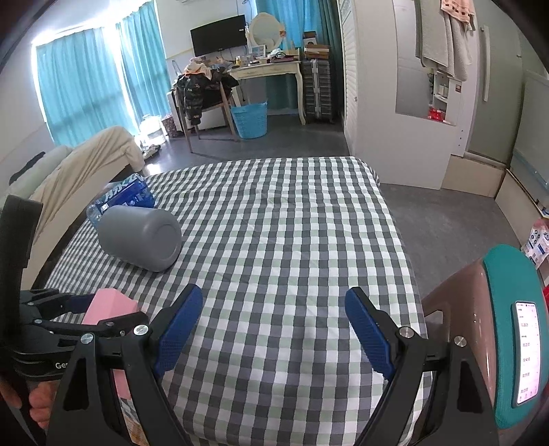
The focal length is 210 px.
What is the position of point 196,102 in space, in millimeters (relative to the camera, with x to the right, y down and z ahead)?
(-622, -1023, 1374)

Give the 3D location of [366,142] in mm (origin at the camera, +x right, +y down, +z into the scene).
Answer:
(487, -470, 983)

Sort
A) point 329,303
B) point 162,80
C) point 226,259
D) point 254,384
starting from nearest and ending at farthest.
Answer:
point 254,384
point 329,303
point 226,259
point 162,80

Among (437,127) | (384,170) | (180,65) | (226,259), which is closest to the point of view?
(226,259)

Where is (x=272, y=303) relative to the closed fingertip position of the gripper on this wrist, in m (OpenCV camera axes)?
(-0.003, 0.028, 0.053)

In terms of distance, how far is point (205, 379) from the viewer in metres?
0.14

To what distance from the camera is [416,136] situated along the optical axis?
34.12 inches

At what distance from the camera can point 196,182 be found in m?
0.35

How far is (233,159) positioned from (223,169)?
133.6cm

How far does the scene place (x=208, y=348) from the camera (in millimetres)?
156

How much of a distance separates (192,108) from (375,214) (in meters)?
1.70

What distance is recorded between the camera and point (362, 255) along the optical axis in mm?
204

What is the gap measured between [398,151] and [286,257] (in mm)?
1110

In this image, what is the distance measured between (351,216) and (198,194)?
0.23m

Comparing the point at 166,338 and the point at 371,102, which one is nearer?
the point at 166,338

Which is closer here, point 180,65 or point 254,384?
point 254,384

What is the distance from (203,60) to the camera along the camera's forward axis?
1861mm

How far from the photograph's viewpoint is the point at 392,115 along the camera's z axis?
2.738 feet

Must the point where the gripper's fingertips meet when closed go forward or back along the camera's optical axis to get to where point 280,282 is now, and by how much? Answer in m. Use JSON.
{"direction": "forward", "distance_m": 0.068}

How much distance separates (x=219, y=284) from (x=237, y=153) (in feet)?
5.46

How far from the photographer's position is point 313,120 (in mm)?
2054

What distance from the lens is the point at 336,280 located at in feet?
0.62

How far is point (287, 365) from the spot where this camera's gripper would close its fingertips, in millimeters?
69

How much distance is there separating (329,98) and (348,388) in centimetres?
224.9

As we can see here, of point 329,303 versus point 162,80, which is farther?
point 162,80

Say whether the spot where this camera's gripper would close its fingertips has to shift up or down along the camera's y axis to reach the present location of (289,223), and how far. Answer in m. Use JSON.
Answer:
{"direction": "up", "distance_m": 0.045}

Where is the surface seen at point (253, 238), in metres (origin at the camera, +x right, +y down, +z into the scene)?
(-0.024, 0.008, 0.241)
